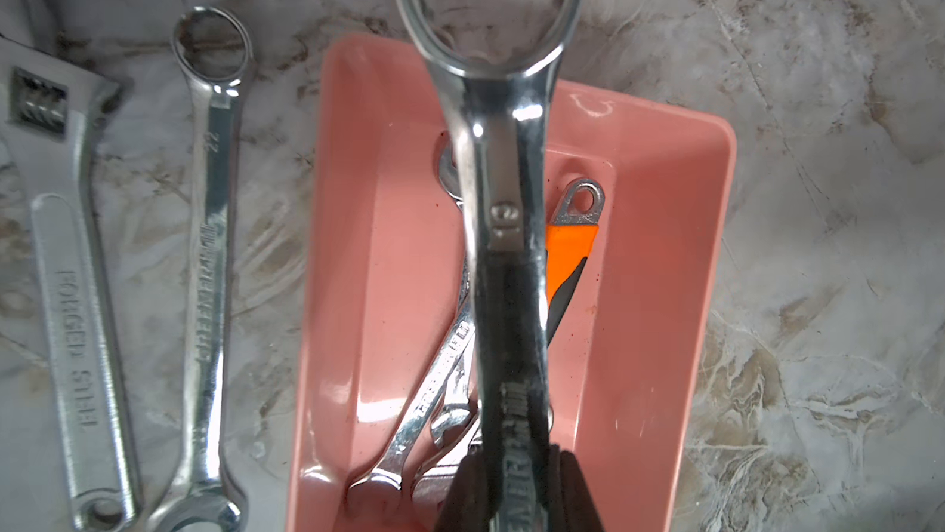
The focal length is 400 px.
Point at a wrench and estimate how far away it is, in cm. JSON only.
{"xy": [204, 496], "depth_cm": 20.4}
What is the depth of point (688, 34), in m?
0.24
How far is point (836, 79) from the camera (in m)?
0.27
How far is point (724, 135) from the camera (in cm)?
15.8
